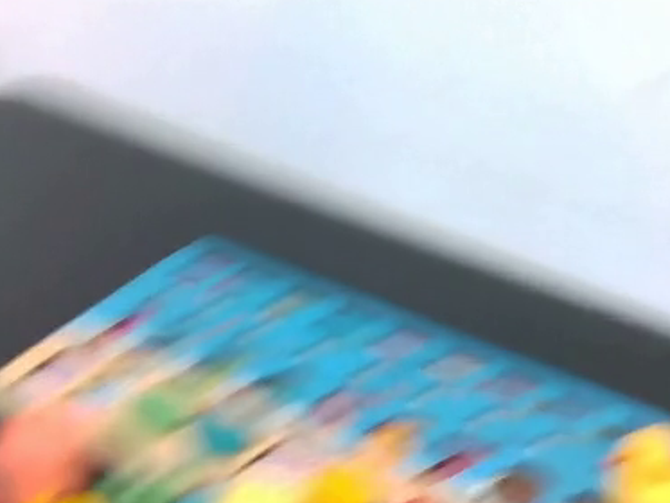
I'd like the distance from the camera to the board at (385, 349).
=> ~59.0 centimeters
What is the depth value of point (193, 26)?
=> ~76.3 centimeters
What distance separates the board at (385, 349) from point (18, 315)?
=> ~20.0 centimeters
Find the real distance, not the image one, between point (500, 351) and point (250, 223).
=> ~19.3 centimeters
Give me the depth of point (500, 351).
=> ~59.2 centimeters
